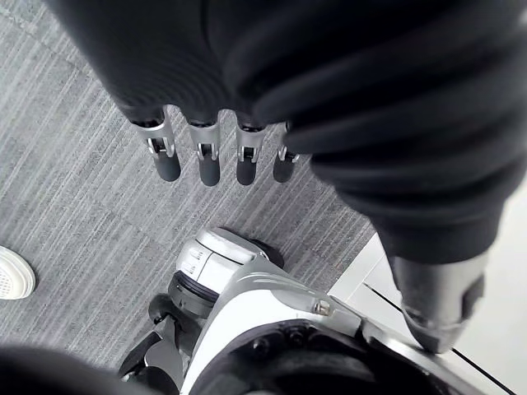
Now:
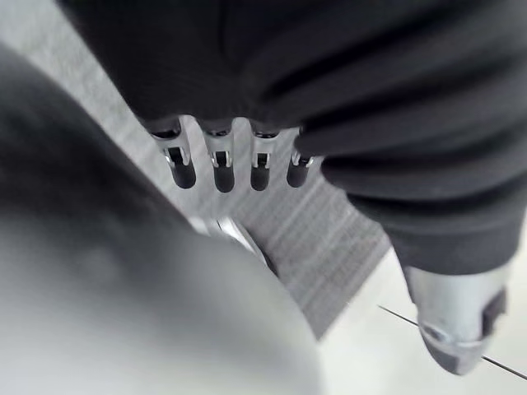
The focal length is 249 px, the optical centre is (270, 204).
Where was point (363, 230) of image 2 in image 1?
[353, 228]
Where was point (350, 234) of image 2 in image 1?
[338, 231]
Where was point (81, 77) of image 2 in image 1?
[56, 42]
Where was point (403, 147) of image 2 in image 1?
on the gripper
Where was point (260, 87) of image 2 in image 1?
on the gripper
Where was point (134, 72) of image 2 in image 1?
on the gripper
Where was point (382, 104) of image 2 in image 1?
on the gripper
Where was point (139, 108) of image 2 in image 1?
on the gripper
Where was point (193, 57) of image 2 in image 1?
on the gripper
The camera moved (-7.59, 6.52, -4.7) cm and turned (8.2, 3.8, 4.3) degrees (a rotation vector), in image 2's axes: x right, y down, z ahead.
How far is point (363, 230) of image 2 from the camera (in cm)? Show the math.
Match in image 1: (353, 228)
Lens distortion: small
With the camera's turn undone = (353, 228) rotated by (-8.2, -3.8, -4.3) degrees = (340, 258)
Disparity in y = 258 − 230 = 28 px
Pixels from centre = 258 − 204 = 54 px
Depth = (focal length × move down − pixels from centre × move ahead) ÷ disparity = (249 × 6.52 − 54 × (-4.7)) ÷ 28 = (1623.48 − (-253.8)) ÷ 28 = 1877.28 ÷ 28 = 67.0 cm
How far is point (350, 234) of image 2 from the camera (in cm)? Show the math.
Match in image 1: (338, 231)
Lens distortion: small
With the camera's turn undone = (338, 231) rotated by (-8.2, -3.8, -4.3) degrees = (325, 262)
Disparity in y = 262 − 234 = 28 px
Pixels from centre = 262 − 204 = 58 px
Depth = (focal length × move down − pixels from centre × move ahead) ÷ disparity = (249 × 6.52 − 58 × (-4.7)) ÷ 28 = (1623.48 − (-272.6)) ÷ 28 = 1896.08 ÷ 28 = 67.7 cm
